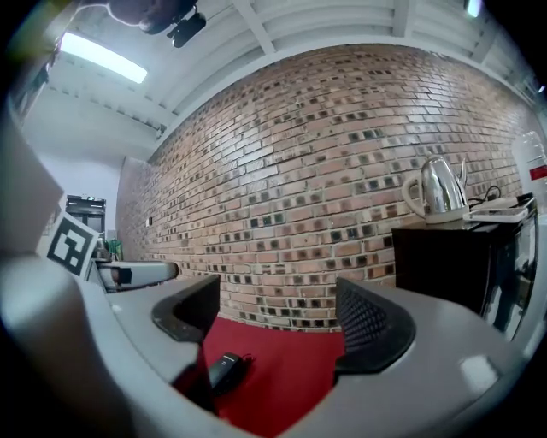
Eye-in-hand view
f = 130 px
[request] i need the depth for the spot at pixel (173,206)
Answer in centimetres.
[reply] 98.3 centimetres
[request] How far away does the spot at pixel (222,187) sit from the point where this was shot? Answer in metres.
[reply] 0.748 metres
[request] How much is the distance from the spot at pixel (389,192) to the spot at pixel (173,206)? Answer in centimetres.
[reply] 149.3 centimetres
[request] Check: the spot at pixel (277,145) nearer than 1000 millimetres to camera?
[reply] yes
